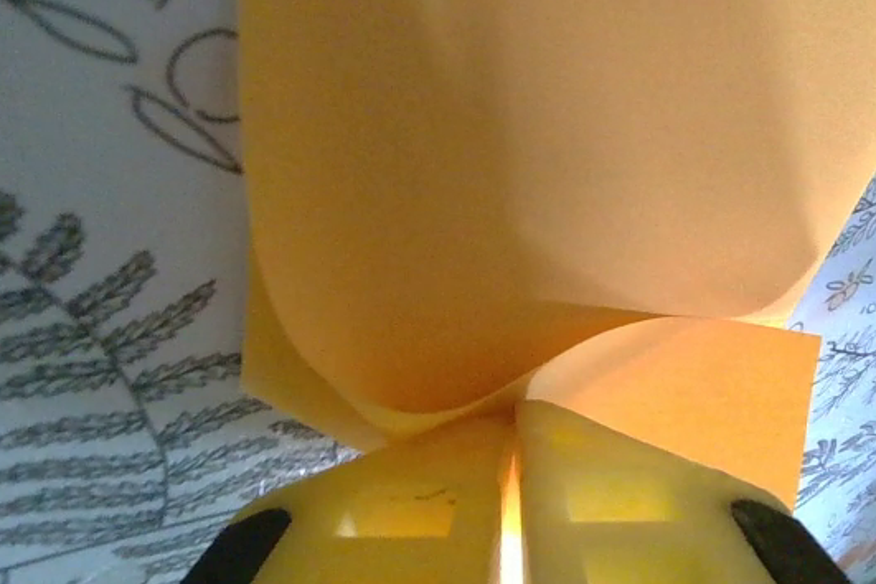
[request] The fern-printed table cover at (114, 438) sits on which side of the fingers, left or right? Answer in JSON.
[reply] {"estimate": "left"}
